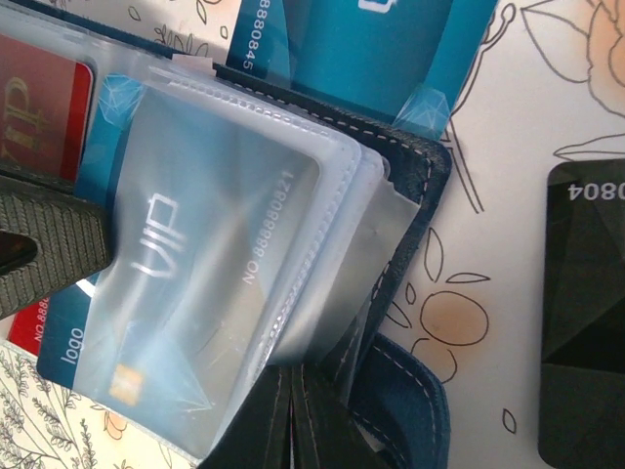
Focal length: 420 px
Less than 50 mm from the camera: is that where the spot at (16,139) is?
Nope
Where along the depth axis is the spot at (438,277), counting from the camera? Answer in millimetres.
Looking through the camera, the spot at (438,277) is about 84 mm away.
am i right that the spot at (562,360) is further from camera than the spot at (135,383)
Nope
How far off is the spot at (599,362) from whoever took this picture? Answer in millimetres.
The picture puts the spot at (599,362) at a depth of 73 mm.
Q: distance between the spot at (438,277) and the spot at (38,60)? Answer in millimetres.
The actual distance between the spot at (438,277) and the spot at (38,60) is close to 106 mm.
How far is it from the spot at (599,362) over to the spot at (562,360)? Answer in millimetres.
The segment joining the spot at (599,362) and the spot at (562,360) has a length of 5 mm.
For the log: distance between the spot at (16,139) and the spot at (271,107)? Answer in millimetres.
Between the spot at (16,139) and the spot at (271,107), the distance is 72 mm.
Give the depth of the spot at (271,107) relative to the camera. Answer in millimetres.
The camera is separated from the spot at (271,107) by 84 mm.
